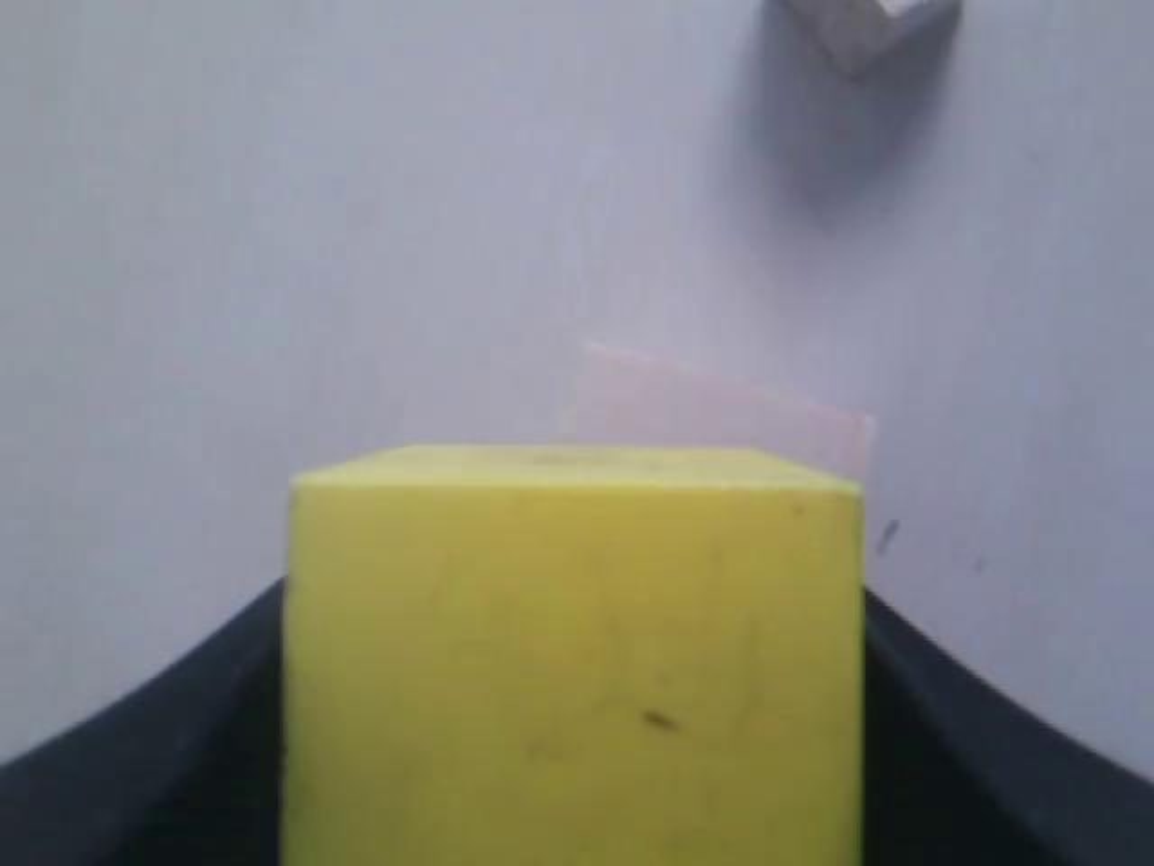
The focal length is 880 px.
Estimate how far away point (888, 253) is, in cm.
30.9
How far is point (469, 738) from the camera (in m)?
0.08
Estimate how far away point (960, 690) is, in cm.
8.1
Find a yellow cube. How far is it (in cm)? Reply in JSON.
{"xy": [567, 657], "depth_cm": 7.9}
